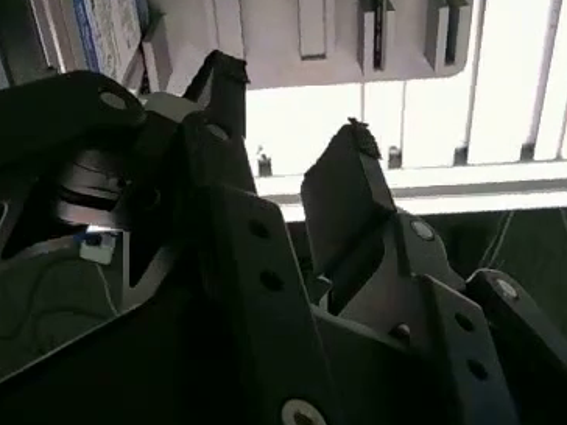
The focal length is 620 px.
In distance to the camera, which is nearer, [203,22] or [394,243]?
[394,243]

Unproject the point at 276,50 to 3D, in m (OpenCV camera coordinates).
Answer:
(-0.004, -0.087, 0.328)

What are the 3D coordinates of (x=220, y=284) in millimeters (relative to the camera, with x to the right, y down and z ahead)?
(-8, 9, 78)

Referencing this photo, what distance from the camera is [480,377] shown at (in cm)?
8.8

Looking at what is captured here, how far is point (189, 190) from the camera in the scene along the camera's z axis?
0.096m

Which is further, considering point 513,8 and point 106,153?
point 513,8

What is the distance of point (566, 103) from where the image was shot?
36.2cm

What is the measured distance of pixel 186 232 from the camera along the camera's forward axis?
0.092 m

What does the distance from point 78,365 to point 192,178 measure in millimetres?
37

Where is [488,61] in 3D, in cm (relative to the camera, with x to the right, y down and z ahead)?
(11.4, -8.4, 34.5)

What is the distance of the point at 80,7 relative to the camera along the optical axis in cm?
20.0

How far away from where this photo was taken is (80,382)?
0.067 m

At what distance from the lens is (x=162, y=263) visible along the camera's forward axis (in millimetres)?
95

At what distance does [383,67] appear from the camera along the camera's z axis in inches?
12.11

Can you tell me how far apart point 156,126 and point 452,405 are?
0.215 ft

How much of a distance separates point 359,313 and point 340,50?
9.24 inches

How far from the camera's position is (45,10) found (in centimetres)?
17.0

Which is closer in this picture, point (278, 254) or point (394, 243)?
point (278, 254)

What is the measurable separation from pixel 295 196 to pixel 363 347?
31.2cm

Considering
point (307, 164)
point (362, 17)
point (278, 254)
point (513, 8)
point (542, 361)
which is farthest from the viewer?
point (307, 164)

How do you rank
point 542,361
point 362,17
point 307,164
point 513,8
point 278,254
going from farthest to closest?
point 307,164
point 513,8
point 362,17
point 542,361
point 278,254

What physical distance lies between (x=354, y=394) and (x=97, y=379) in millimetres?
32

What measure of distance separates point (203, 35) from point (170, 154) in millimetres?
230
